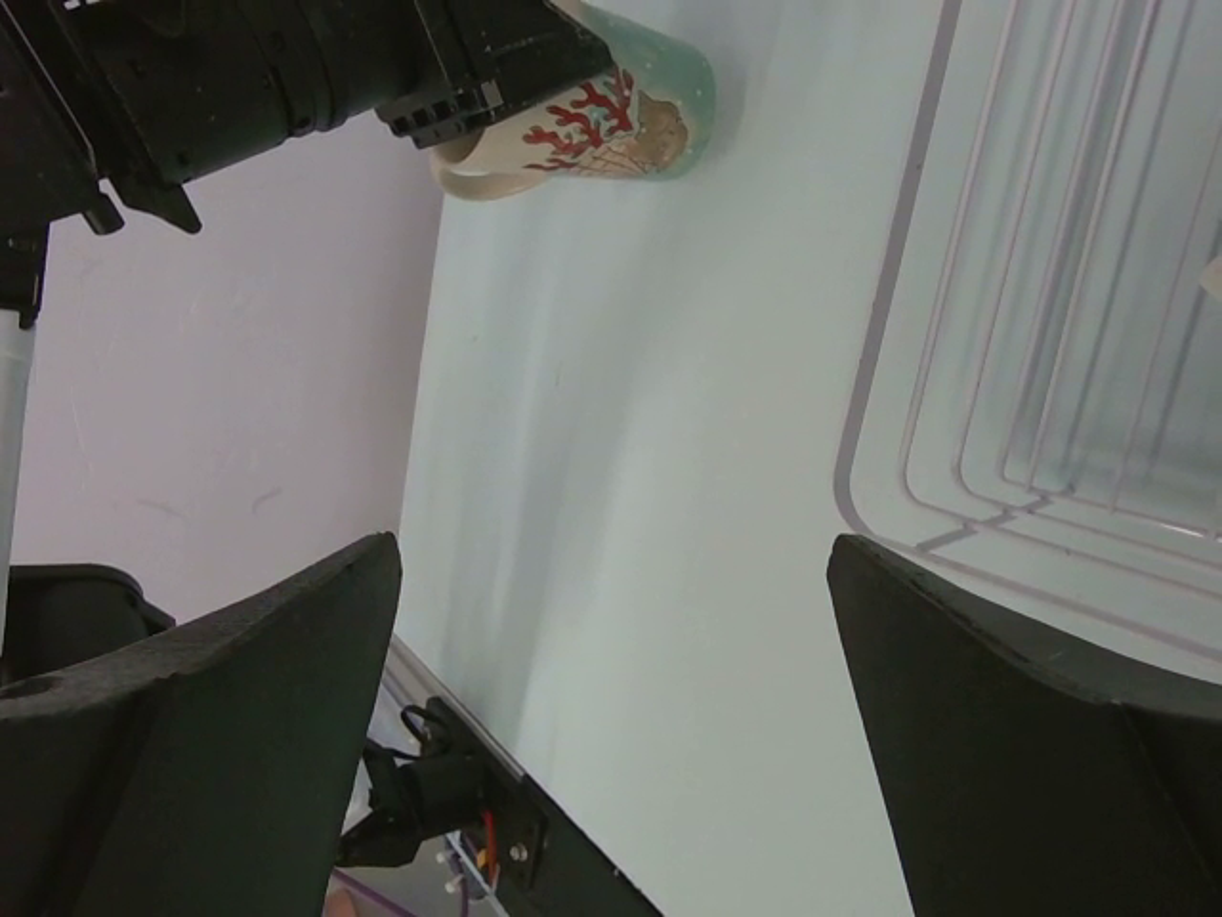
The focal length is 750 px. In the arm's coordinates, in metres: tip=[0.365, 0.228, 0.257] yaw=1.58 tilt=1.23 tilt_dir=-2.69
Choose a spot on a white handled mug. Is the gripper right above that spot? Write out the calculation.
White handled mug: pixel (634, 123)
Where the gripper would land: (1069, 551)
Gap right in the picture ≈ -0.152 m
Gap up in the picture ≈ 0.219 m
Picture right, in the arm's axes = (cos(yaw), sin(yaw)) = (cos(1.58), sin(1.58)) = (-0.009, 1.000)
Picture up, in the arm's axes = (-sin(yaw), cos(yaw)) = (-1.000, -0.009)
Move = gap right × picture right + gap up × picture up = -0.152 × (-0.009, 1.000) + 0.219 × (-1.000, -0.009) = (-0.218, -0.154) m
Goal = tip + move = (0.365, 0.228) + (-0.218, -0.154) = (0.147, 0.074) m
Distance to move = √((-0.218)² + (-0.154)²) = 0.267 m
Lined up (within 0.02 m)? 0.267 ≥ 0.02, so no
